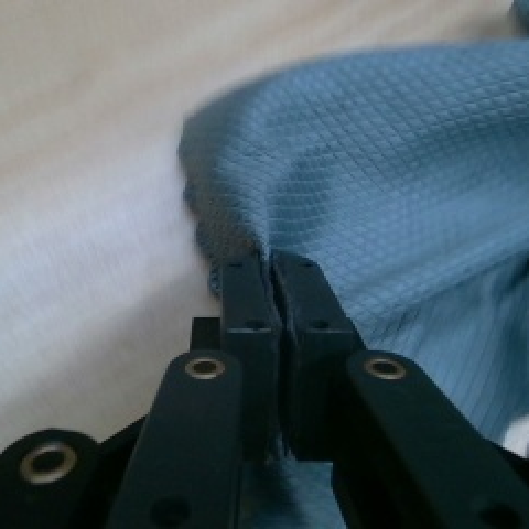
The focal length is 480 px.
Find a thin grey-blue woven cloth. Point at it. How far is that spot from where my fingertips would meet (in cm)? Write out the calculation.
Where the fingertips would meet: pixel (261, 292), depth ≈ 11.2 cm
Thin grey-blue woven cloth: pixel (446, 168), depth ≈ 13.3 cm
Ahead = object depth - fingertip depth = 13.3 - 11.2 = 2.1 cm
Right of the fingertips ≈ 5.4 cm
Down from the fingertips ≈ -3.3 cm
Total distance = sqrt(ahead^2 + right^2 + down^2) = sqrt(2.1^2 + 5.4^2 + (-3.3)^2) = 6.7 cm
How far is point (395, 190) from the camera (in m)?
0.13
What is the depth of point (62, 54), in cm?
15.0
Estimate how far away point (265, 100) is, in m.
0.12
